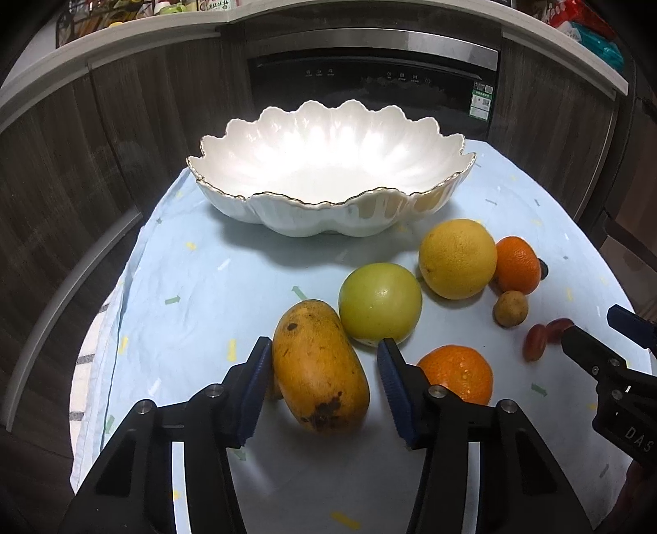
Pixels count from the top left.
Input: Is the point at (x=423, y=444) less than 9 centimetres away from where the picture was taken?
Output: Yes
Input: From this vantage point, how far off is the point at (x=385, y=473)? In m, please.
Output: About 0.095 metres
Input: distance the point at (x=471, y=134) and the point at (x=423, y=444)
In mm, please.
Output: About 581 millimetres
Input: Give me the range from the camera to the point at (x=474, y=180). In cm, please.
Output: About 27.8 centimetres
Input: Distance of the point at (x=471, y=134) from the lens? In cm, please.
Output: About 41.3 centimetres
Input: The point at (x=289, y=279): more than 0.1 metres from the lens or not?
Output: Yes
